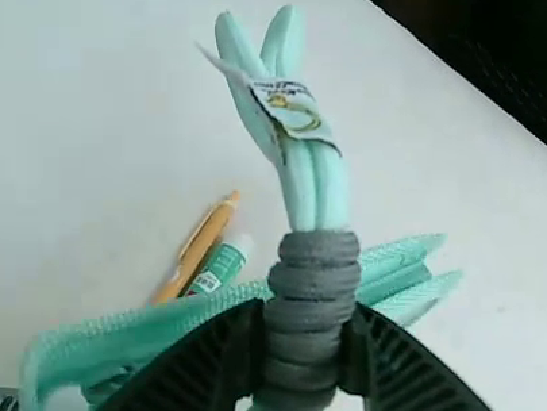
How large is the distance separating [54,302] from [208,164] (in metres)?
0.130

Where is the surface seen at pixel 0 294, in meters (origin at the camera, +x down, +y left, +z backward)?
(0.051, 0.154, -0.363)

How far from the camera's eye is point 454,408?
0.319 ft

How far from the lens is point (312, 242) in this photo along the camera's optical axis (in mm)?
131

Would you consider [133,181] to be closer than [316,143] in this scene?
No

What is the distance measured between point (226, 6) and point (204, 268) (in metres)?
0.230

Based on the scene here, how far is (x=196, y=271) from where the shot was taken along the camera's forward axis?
14.90 inches

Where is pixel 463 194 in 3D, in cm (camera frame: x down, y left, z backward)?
(-0.9, -13.9, -43.6)

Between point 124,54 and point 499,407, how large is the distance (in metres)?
0.352

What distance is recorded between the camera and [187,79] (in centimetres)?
45.5

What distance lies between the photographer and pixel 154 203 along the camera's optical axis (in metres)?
0.403

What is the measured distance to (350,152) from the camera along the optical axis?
442mm

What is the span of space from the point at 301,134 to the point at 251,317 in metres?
0.042

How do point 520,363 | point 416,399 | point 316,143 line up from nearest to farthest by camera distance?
point 416,399 → point 316,143 → point 520,363

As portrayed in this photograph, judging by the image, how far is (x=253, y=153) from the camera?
1.414 ft

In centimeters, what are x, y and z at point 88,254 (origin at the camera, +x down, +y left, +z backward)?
(3.0, 11.1, -38.0)

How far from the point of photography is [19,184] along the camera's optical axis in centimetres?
39.9

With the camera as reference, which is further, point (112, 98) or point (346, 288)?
point (112, 98)

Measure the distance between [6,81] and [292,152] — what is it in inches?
14.05

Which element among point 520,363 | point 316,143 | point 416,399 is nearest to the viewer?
point 416,399

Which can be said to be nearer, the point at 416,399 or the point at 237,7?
the point at 416,399

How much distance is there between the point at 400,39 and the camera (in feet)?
1.648

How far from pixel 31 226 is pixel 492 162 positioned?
1.059 ft
